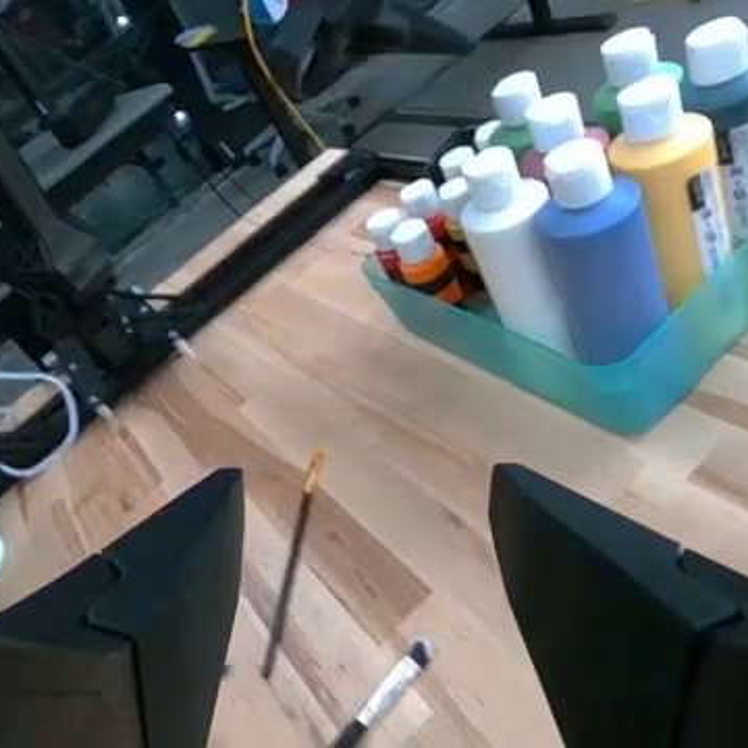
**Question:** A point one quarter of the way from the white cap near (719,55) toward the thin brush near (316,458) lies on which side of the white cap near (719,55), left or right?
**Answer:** left

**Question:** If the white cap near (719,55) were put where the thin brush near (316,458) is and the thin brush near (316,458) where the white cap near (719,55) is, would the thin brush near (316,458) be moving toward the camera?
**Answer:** yes

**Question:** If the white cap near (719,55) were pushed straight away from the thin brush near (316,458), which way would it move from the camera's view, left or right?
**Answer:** right

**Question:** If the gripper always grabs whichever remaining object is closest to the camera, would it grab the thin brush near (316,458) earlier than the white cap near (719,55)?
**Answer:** no

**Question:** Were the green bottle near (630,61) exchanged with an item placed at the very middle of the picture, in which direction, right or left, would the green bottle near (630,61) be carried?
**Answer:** left

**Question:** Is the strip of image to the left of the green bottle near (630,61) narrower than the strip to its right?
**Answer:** no

